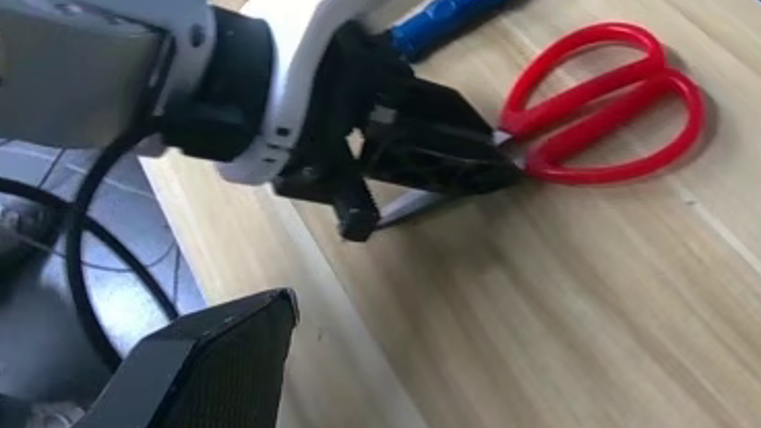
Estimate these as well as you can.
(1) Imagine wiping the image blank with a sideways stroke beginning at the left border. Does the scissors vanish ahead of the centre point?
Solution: no
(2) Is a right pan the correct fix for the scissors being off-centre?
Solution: yes
